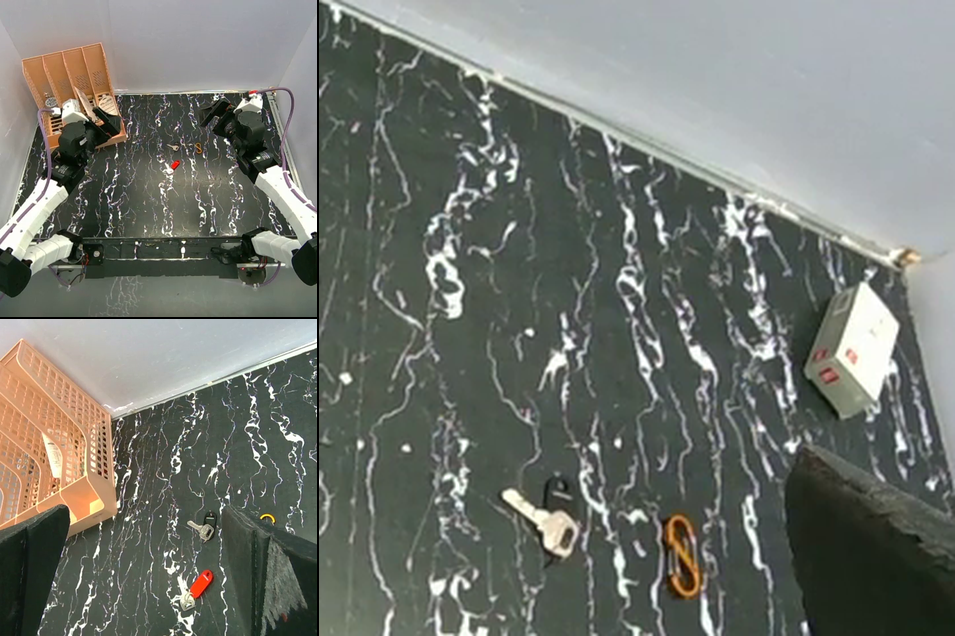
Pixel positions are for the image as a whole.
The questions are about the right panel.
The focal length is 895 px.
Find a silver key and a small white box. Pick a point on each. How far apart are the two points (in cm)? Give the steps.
Silver key: pixel (545, 521), depth ≈ 50.6 cm
Small white box: pixel (856, 348), depth ≈ 72.2 cm
Difference across the image ≈ 27.5 cm
Depth difference = 72.2 − 50.6 = 21.6 cm
Distance = √(difference across the image² + depth difference²) = √(27.5² + 21.6²) = 35.0 cm
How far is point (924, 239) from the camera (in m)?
0.916
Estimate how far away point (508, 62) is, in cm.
64.4
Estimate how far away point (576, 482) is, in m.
0.536
